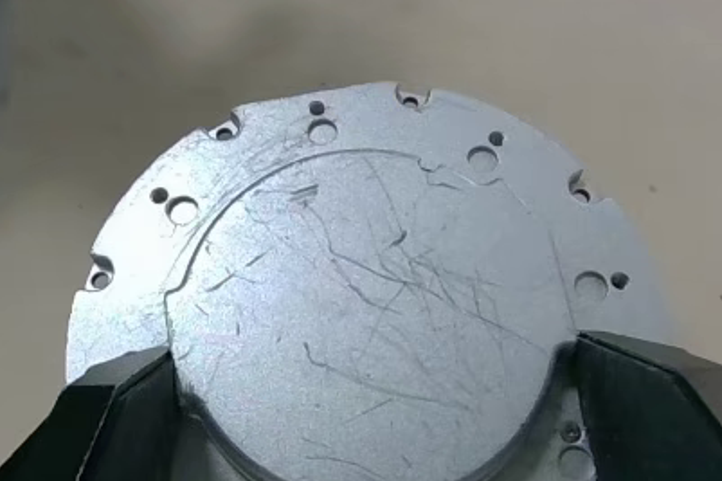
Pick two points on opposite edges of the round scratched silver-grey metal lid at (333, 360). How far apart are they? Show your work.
Physical size: about 7.4 cm
Edges: (79, 292), (578, 426)
Apparent size = sqrt((578 - 79)^2 + (426 - 292)^2) = 517 px
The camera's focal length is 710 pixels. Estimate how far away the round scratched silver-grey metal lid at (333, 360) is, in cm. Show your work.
Distance = focal length * physical size / apparent size = 710 * 7.4 / 517 = 10.2 cm
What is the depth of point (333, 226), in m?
0.105
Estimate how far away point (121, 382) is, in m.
0.081
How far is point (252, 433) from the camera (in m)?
0.095
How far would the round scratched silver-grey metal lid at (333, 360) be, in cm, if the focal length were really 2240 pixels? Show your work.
Distance = focal length * physical size / apparent size = 2240 * 7.4 / 517 = 32.1 cm
